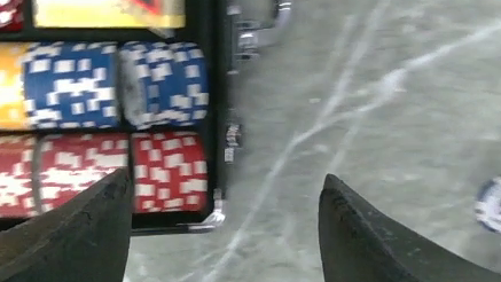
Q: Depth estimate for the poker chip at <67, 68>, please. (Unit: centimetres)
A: 21.3 centimetres, roughly.
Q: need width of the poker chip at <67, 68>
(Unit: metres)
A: The poker chip at <67, 68>: about 0.037 metres.
